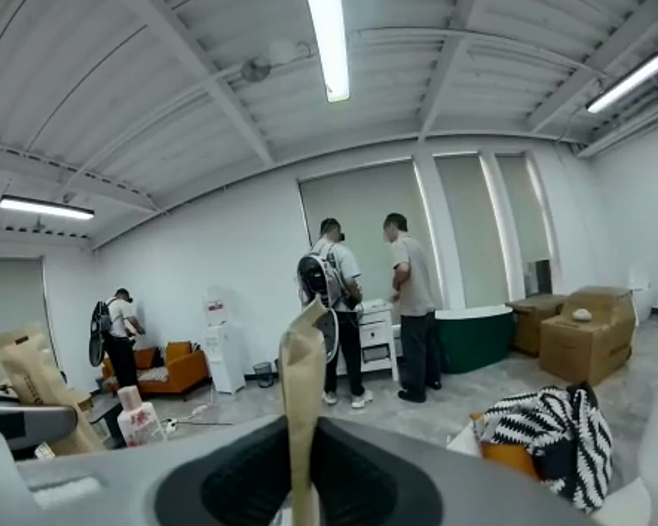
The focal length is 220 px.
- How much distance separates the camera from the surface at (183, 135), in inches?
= 80.2
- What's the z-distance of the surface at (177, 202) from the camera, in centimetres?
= 293.3
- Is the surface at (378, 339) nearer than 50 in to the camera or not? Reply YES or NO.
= NO
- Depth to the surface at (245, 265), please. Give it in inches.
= 114.8
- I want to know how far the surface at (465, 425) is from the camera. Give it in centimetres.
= 118.8
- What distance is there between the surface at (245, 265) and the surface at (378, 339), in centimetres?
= 194.2
